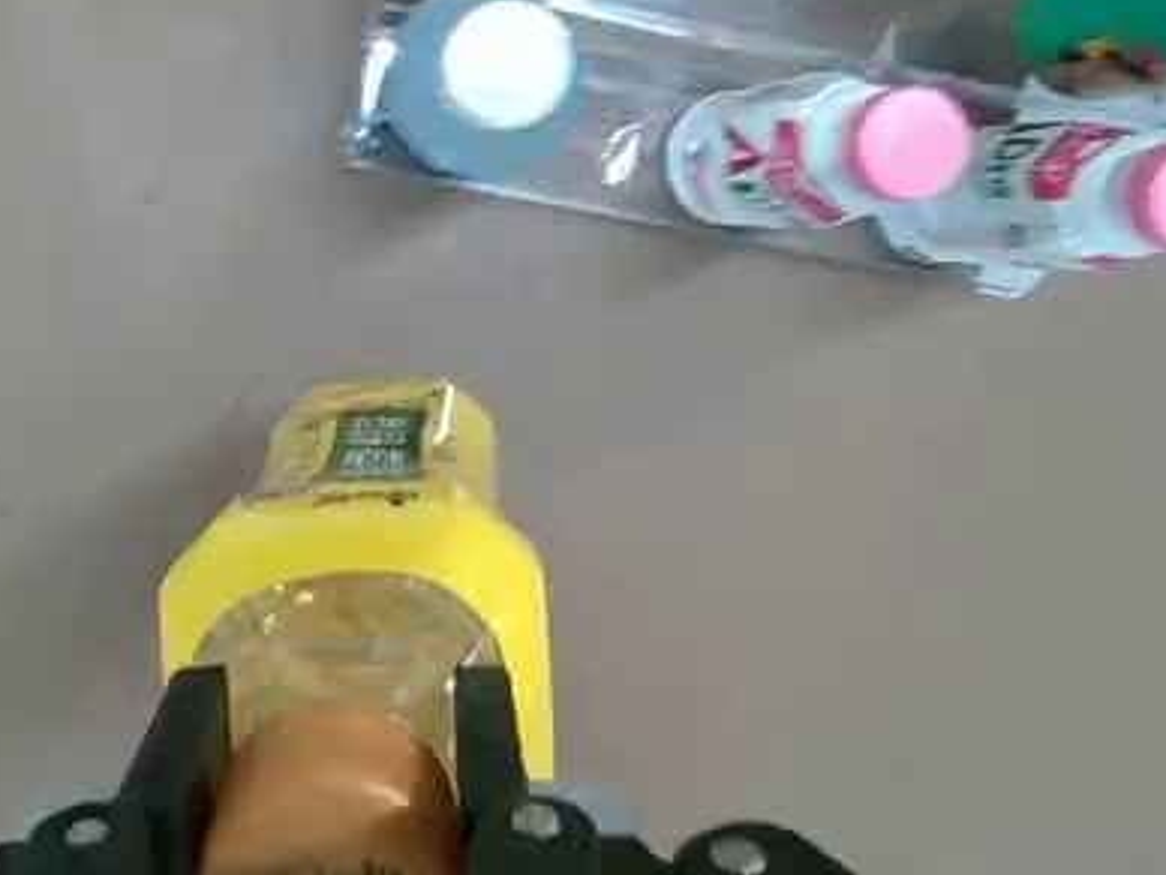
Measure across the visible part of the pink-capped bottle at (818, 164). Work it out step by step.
Actual size: about 5.8 cm
Endpoints: (818, 76), (818, 227)
Apparent size = 227 - 76 = 151 px
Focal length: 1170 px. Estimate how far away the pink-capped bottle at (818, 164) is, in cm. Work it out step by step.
Distance = focal length * actual size / apparent size = 1170 * 5.8 / 151 = 44.9 cm
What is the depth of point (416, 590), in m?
0.174
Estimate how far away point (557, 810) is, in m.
0.109
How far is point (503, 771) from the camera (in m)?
0.121
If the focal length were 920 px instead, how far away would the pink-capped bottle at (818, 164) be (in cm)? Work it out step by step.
Distance = focal length * actual size / apparent size = 920 * 5.8 / 151 = 35.3 cm
